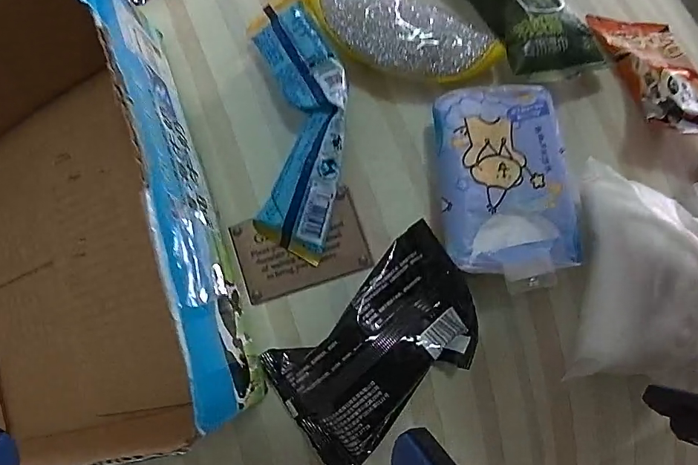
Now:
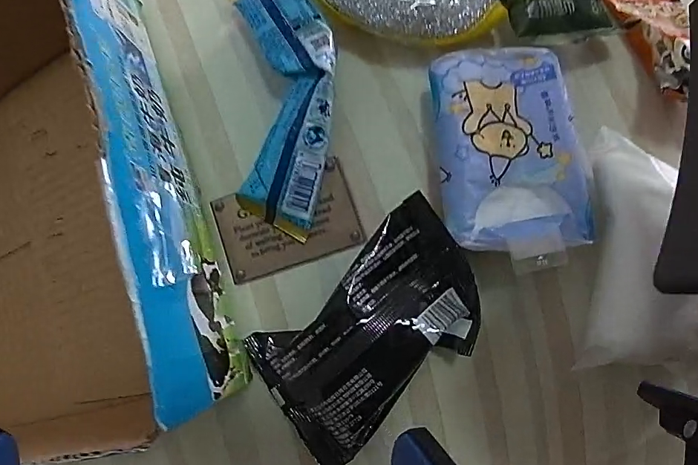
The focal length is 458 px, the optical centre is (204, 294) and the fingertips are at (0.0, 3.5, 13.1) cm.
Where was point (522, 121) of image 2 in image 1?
[517, 154]
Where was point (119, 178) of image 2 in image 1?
[160, 208]
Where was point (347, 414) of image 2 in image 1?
[357, 424]
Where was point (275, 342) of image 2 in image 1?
[290, 358]
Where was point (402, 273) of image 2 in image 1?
[407, 294]
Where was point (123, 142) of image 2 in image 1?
[160, 173]
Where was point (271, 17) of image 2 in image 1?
[288, 54]
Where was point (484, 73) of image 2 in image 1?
[483, 110]
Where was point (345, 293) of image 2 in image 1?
[355, 312]
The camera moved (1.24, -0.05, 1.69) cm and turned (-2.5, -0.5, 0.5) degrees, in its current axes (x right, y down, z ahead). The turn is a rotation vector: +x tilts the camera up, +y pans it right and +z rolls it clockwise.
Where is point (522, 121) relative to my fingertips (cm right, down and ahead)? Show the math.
In image 1: (517, 154)
Lens distortion: too large to triangulate
Depth by eye ≈ 15.3 cm
Right of the camera ≈ 13.8 cm
Down from the camera ≈ -7.5 cm
Offset = (right, down, depth) - fingertips = (13.8, -7.5, 15.3) - (0.0, 3.5, 13.1) = (13.8, -11.0, 2.2) cm
Is that point where the fingertips would close? no
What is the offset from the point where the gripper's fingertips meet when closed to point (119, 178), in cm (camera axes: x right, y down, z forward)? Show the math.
In image 1: (160, 208)
Lens distortion: small
Without the rotation = (160, 208) rotated by (2.5, 0.5, -0.5) degrees = (163, 188)
Shift in x = 163 - 119 = 44 px
Pixels from centre = 163 - 204 = -41 px
Depth = (focal length × move right - pixels from centre × move ahead) / shift = (458 × 1.24 - (-41) × 1.69) / 44 = (567.92 - (-69.29)) / 44 = 637.21 / 44 = 14.5 cm
Right of the camera ≈ -2.8 cm
Down from the camera ≈ -3.8 cm
Offset = (right, down, depth) - fingertips = (-2.8, -3.8, 14.5) - (0.0, 3.5, 13.1) = (-2.8, -7.3, 1.4) cm
Is that point where the fingertips would close? no
